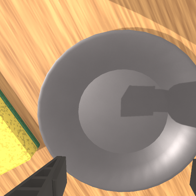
how far pixel (80, 86) from the plate at (124, 110)
In cm, please. Return JSON.
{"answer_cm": 4.5}
What distance separates pixel (129, 98) from the camera in cm? Return JSON.
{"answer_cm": 19.1}
Check whether the distance from the camera to pixel (131, 128) is below 47 cm. Return JSON.
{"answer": true}
Compute the depth of the plate at (124, 110) in camera coordinates. In cm, please. Return JSON.
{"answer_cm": 19.5}
How far from the camera would you say pixel (51, 50) is in cm? Return JSON.
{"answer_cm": 19.0}
